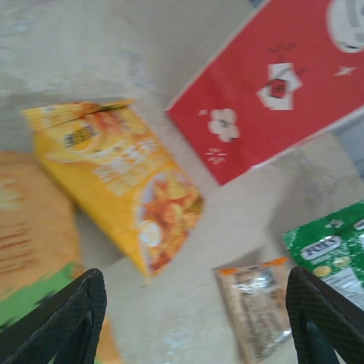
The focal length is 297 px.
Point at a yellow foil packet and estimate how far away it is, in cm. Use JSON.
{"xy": [115, 178], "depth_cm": 22.3}
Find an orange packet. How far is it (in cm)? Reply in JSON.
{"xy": [5, 220], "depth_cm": 17.5}
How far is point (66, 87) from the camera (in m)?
0.28
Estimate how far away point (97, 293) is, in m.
0.09
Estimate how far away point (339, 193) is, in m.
0.49
